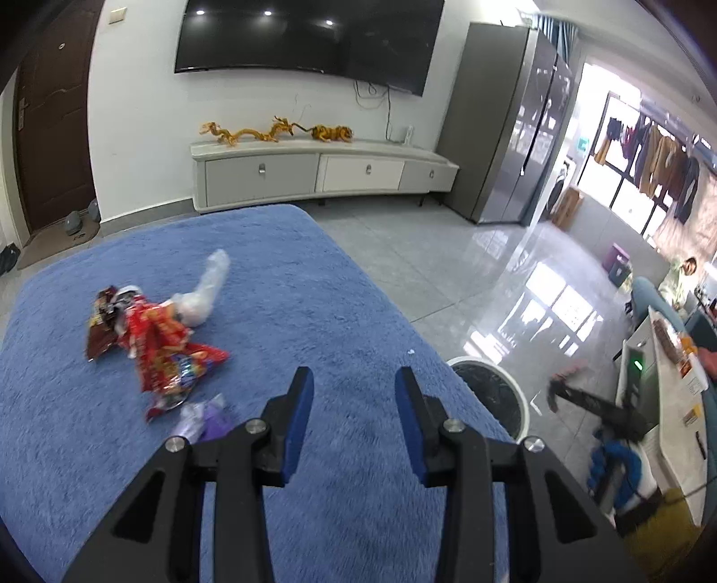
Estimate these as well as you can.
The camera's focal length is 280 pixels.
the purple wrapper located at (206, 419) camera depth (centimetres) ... 17
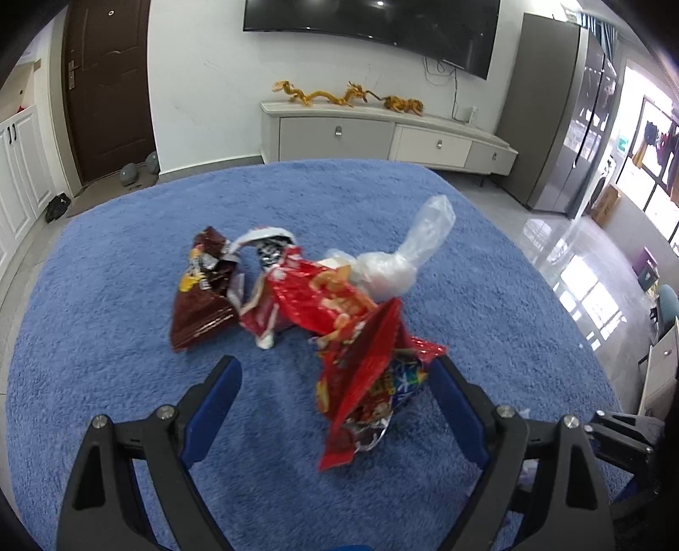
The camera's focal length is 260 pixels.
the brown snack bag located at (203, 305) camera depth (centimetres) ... 14
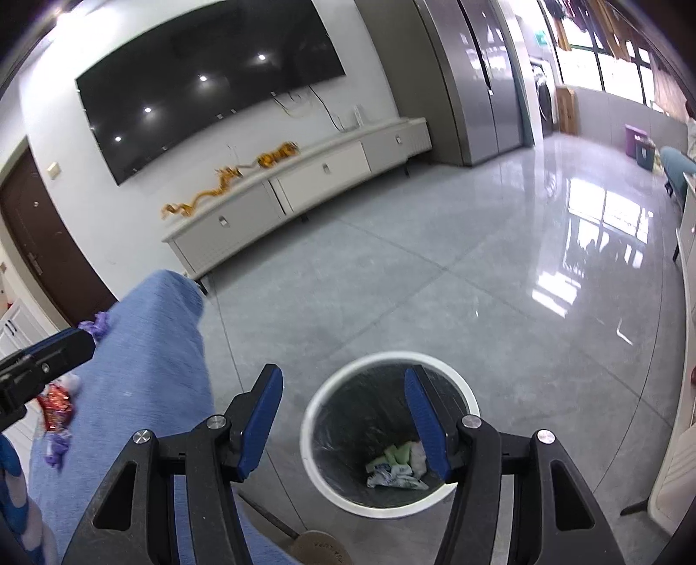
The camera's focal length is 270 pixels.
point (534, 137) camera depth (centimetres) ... 158
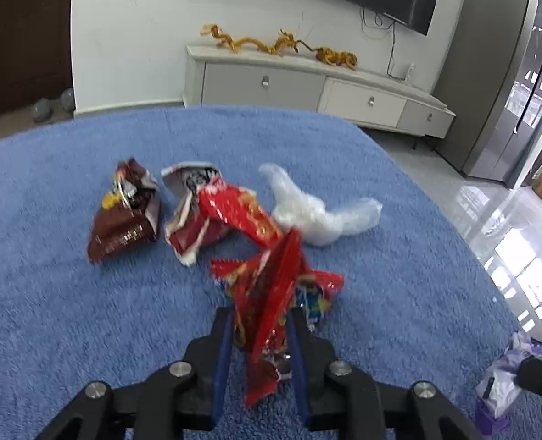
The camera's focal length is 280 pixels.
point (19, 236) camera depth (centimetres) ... 16
